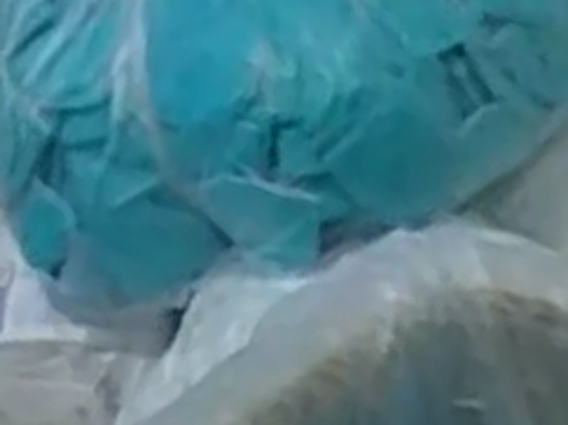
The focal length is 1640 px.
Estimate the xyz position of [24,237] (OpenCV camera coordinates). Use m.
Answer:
(-0.272, 0.026, 1.731)

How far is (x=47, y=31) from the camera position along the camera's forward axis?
1.751 meters

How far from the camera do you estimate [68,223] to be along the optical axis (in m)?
1.677

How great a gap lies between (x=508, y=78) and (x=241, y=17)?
275 millimetres

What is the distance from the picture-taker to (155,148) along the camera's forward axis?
1663 millimetres

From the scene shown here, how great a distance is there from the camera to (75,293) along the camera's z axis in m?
1.700

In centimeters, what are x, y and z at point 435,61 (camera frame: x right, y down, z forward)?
(15.1, -14.9, 162.0)

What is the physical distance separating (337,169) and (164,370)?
283mm

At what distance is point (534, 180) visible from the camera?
181.9 cm

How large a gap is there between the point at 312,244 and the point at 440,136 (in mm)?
172

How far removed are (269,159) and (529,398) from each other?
537 millimetres

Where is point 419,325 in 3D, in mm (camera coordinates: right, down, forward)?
(94, 79, 1129)

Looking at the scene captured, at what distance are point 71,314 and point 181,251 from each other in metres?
0.136

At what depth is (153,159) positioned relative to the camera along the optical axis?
1666mm

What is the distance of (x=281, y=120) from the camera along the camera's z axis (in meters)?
1.555

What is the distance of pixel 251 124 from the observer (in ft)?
5.362

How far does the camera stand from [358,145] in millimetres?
1600
